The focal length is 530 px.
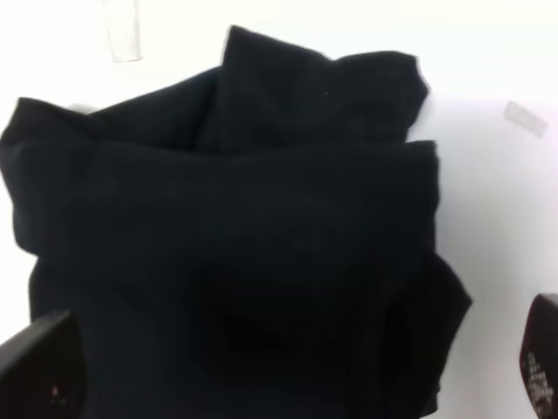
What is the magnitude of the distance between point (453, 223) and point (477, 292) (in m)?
0.046

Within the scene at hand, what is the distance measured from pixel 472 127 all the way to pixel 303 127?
0.105 m

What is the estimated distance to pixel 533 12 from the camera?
12.63 inches

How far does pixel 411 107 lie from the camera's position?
301 mm

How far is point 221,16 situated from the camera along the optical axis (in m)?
0.279

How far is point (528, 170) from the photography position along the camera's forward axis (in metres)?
0.329

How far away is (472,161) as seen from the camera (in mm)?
318

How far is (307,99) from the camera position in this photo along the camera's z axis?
0.949 ft

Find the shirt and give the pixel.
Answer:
[234,226]

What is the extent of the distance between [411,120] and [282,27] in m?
0.089

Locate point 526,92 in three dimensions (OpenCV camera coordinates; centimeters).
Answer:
(15.0, -6.9, 32.4)

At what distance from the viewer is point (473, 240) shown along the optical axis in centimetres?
32.3

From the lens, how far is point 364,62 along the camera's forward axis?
29.2cm

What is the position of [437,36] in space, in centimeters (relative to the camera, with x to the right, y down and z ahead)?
(9.1, -9.8, 30.6)

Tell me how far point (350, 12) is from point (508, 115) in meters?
0.115
